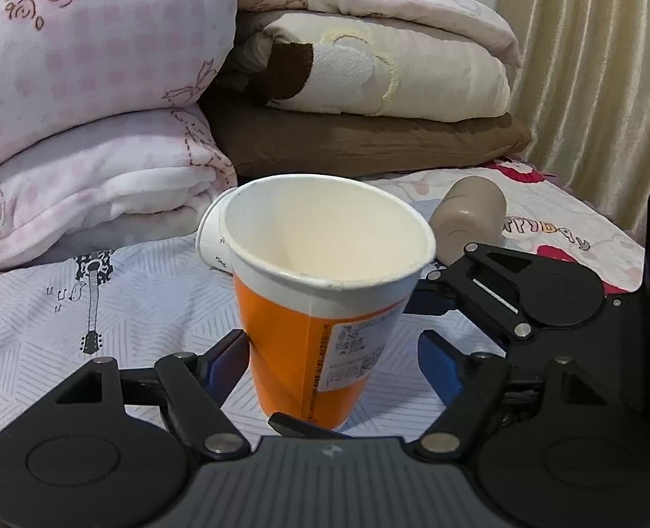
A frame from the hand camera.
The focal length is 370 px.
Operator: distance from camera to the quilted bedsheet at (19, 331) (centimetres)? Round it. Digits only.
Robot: 23
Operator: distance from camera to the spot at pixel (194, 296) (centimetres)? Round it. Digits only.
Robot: 30
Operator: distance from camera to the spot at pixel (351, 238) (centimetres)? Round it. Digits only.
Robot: 18
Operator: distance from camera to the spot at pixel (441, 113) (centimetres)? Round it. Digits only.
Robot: 59
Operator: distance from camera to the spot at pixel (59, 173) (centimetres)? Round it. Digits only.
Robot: 27
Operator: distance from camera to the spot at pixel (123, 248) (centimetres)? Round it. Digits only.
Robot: 32
